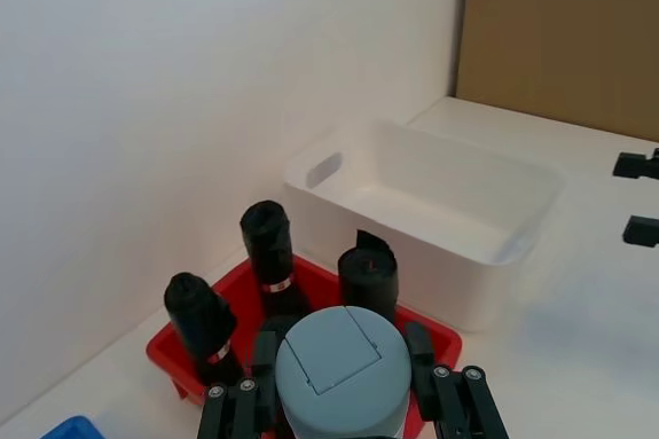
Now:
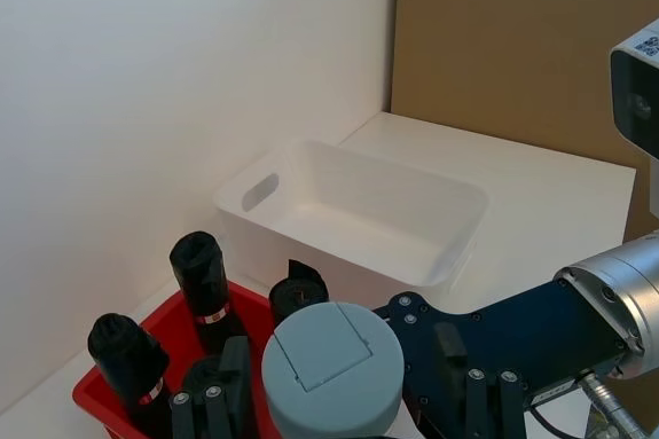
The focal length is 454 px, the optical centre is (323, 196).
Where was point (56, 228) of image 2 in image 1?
[134, 194]
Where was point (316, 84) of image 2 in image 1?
[382, 64]
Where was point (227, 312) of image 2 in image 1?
[291, 282]
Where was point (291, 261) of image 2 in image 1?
[360, 231]
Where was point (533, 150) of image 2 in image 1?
[611, 137]
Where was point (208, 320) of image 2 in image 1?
[273, 288]
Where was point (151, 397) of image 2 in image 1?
[219, 356]
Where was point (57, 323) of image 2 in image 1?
[132, 285]
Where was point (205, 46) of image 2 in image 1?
[276, 22]
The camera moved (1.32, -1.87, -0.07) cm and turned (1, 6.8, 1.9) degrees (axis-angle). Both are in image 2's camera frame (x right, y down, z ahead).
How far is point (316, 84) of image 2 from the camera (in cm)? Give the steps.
Same point in image 1: (382, 64)
Lens distortion: small
Corrected for the turn = (382, 64) rotated by (-1, -6.8, -1.9) degrees = (323, 73)
Parallax in y = 73 - 84 = -11 px
Pixels from centre = 73 - 196 = -123 px
Depth = (focal length × move down - pixels from centre × move ahead) / parallax = (454 × (-1.87) - (-123) × (-0.07)) / (-11) = (-848.98 - 8.61) / (-11) = -857.59 / (-11) = 78.0 cm
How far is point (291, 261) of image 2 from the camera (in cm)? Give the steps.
Same point in image 1: (360, 231)
Lens distortion: small
Corrected for the turn = (360, 231) rotated by (-1, -6.8, -1.9) degrees = (307, 239)
Parallax in y = 239 - 261 = -22 px
Pixels from centre = 239 - 196 = 43 px
Depth = (focal length × move down - pixels from centre × move ahead) / parallax = (454 × (-1.87) - 43 × (-0.07)) / (-22) = (-848.98 - (-3.01)) / (-22) = -845.97 / (-22) = 38.5 cm
